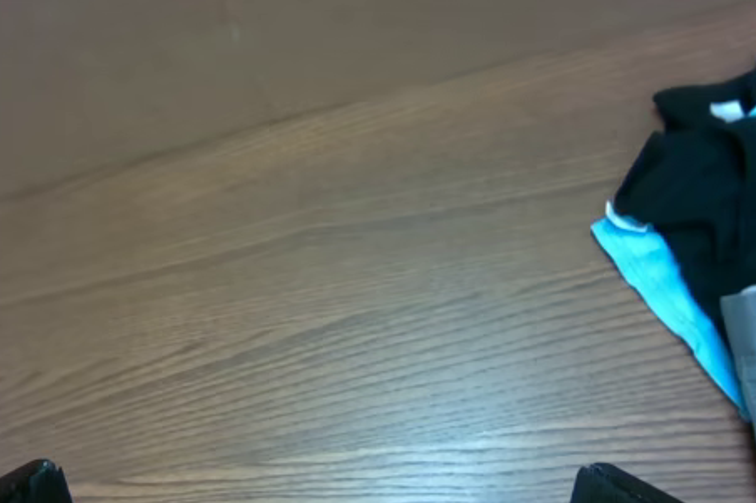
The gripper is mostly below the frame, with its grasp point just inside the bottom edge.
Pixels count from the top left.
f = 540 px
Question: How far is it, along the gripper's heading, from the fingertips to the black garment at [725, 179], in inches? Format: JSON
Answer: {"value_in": 12.9}

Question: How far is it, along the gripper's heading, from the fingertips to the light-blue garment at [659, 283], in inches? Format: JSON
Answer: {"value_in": 12.8}

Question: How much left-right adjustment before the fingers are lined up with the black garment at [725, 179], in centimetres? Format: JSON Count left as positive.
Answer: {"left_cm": -30.0}

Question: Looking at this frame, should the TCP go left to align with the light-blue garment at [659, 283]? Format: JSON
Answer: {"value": false}

